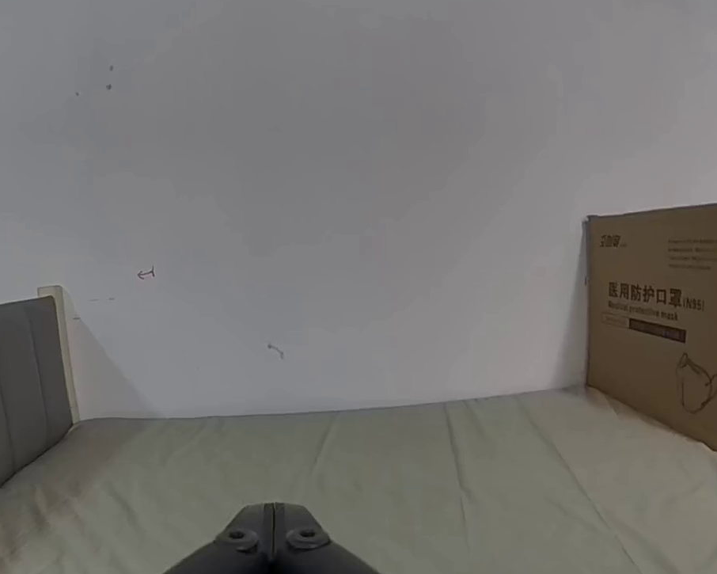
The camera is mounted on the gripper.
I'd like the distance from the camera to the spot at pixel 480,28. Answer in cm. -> 115.6 cm.
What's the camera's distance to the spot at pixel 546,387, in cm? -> 124.5 cm.
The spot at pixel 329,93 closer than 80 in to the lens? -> Yes.
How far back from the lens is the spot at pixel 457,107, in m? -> 1.167 m.
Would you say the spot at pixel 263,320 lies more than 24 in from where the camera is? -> Yes.
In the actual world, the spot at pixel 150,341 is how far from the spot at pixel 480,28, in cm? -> 128.5 cm.
